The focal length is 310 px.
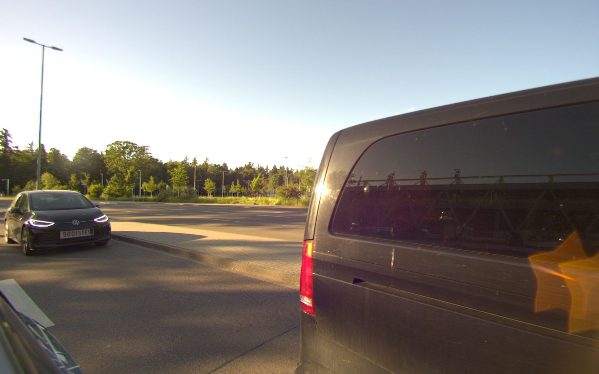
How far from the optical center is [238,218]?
58.7 ft

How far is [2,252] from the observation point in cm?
799

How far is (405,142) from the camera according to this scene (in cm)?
142

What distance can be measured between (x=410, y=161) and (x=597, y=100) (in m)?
0.61

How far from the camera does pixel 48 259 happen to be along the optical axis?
275 inches

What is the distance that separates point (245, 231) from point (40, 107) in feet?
71.1

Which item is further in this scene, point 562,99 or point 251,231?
point 251,231

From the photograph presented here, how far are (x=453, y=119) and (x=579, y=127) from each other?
0.39 meters

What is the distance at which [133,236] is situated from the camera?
9.43 m

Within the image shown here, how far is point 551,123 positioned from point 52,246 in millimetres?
9397

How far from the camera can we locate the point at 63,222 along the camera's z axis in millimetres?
7664

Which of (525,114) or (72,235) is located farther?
(72,235)

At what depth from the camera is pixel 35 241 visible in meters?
7.35

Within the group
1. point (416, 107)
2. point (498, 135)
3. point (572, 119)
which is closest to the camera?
point (572, 119)

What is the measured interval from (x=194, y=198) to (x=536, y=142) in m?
47.8

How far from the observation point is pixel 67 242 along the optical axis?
25.7 ft

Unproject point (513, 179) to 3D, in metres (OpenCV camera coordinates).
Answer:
(0.81, -0.02, 1.15)

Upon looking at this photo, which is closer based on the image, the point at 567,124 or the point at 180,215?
the point at 567,124

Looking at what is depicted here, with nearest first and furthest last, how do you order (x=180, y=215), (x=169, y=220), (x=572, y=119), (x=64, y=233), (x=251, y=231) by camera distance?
(x=572, y=119), (x=64, y=233), (x=251, y=231), (x=169, y=220), (x=180, y=215)

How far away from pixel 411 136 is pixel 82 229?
29.2 feet

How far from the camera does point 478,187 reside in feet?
3.99

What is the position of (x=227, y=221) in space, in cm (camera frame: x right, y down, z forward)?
(-353, 179, 1635)

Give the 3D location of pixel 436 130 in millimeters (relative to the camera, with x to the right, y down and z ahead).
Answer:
(596, -227, 1314)
